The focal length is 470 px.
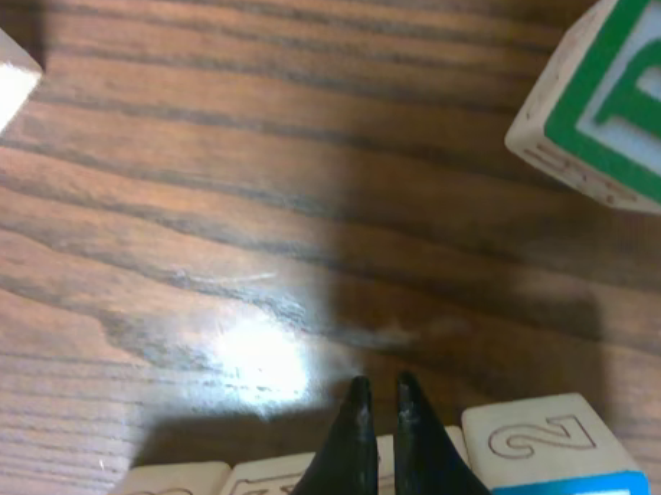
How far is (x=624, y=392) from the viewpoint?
0.349 ft

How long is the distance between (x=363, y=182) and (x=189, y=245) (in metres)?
0.04

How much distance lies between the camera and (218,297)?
11.8 cm

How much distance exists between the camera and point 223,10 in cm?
10.7

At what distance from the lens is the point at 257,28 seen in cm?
10.7

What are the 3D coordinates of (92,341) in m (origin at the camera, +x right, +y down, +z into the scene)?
(-0.061, 0.024, 0.125)

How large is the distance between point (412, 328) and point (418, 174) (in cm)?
3.7

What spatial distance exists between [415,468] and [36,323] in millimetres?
108

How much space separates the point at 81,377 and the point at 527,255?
0.12m

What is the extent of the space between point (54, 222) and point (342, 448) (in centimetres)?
9.5

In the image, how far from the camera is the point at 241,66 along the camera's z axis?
0.11 m

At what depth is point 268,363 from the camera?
11.9cm

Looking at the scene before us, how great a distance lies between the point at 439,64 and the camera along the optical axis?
0.10 metres

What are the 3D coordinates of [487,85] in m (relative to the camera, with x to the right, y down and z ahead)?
(0.035, -0.036, 0.101)

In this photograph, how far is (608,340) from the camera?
0.10 meters

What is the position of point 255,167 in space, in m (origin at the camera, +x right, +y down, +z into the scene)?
(-0.017, -0.019, 0.112)

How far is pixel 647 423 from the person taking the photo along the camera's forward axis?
0.350 feet

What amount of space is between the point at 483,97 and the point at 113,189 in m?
0.09
